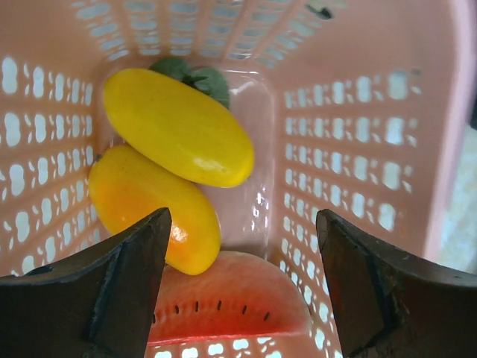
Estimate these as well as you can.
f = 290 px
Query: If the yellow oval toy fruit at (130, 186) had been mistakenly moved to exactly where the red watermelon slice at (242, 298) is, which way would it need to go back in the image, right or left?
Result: Left
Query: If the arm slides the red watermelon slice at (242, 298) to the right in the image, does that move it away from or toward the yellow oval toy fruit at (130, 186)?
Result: Away from
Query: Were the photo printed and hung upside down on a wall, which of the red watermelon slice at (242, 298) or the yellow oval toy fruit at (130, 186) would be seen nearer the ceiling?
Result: The red watermelon slice
